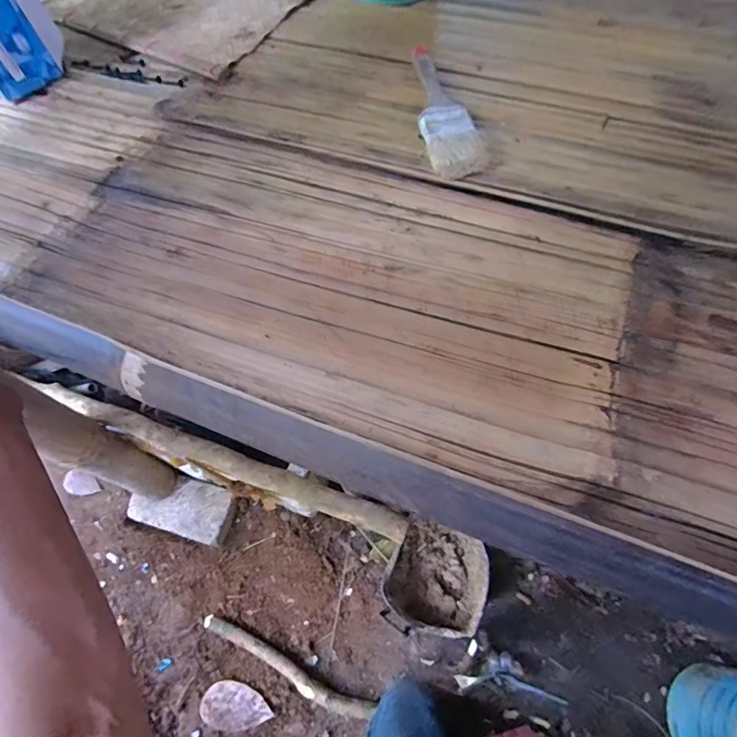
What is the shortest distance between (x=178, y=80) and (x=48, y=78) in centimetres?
13.5

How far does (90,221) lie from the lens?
40.0 centimetres

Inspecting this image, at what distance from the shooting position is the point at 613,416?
300mm

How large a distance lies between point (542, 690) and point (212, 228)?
88.8 cm

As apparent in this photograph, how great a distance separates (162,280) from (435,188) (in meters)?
0.244

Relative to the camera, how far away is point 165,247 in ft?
1.257

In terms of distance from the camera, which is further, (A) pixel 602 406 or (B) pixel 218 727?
(B) pixel 218 727

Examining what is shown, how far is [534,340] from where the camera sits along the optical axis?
327 millimetres

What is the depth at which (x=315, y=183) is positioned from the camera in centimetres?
41.7

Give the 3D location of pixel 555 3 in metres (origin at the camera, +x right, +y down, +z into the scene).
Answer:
(0.221, -0.432, 0.541)

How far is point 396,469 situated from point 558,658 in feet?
2.578

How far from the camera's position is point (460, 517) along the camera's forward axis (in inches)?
10.22

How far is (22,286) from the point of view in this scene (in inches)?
14.30

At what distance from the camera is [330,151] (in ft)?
1.406

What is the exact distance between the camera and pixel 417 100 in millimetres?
442

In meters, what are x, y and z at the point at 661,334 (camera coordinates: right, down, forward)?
(0.205, -0.024, 0.320)

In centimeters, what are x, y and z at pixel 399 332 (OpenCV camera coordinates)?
(2.2, -2.6, 33.5)

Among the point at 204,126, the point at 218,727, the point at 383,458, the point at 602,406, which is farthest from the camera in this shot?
the point at 218,727

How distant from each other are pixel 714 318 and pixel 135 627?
3.387 feet

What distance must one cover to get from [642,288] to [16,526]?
1.497 feet

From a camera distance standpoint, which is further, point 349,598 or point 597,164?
point 349,598

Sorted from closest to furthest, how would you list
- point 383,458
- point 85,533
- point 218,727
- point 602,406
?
point 383,458 → point 602,406 → point 218,727 → point 85,533

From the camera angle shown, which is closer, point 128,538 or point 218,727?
point 218,727
